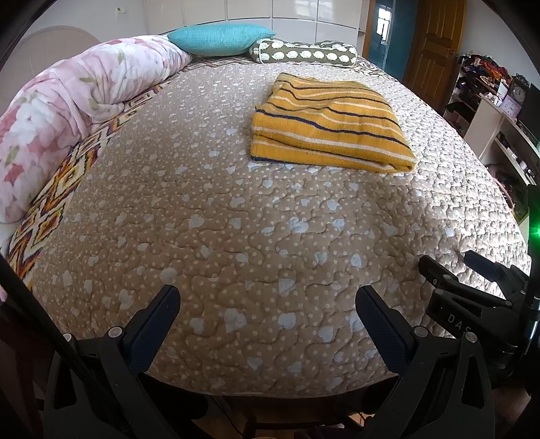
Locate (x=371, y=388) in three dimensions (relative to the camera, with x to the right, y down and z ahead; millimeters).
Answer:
(82, 129, 113)

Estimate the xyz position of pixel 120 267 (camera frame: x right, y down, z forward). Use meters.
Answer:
(-0.136, 0.038, 0.154)

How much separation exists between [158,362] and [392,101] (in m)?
0.670

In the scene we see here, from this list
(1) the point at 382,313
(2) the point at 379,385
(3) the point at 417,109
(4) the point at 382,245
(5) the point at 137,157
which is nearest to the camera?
(1) the point at 382,313

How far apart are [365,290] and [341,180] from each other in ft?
0.515

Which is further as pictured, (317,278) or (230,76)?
(230,76)

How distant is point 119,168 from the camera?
0.821 ft

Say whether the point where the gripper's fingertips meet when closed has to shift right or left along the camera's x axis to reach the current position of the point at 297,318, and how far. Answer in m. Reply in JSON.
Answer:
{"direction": "right", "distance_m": 0.021}

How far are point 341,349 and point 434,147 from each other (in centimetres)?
40.0

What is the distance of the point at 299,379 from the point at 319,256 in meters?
0.102

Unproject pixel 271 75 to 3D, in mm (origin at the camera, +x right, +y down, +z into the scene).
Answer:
(7, -422, 471)

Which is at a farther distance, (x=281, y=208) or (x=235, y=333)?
(x=281, y=208)

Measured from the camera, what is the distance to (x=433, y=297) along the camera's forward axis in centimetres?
10.3

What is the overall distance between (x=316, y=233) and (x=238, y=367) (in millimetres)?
129

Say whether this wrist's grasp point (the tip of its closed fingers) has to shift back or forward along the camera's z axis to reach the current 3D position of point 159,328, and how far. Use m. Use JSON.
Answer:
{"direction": "back", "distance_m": 0.052}

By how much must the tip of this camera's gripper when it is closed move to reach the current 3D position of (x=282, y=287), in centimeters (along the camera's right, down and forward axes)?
(1.1, 1.2, 2.5)

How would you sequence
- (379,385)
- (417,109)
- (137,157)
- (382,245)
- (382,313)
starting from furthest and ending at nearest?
(417,109), (137,157), (382,245), (379,385), (382,313)

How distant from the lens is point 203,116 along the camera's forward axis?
0.327m

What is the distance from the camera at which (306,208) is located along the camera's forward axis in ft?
0.652

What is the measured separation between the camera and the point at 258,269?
0.537ft

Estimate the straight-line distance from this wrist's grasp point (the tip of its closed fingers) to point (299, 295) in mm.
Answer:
37

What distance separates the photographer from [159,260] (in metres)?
0.162

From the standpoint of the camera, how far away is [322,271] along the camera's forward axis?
16.3 cm

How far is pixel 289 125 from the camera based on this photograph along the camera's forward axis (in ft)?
0.694

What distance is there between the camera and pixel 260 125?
0.703 feet

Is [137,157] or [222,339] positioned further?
[137,157]

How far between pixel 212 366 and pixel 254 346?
37 millimetres
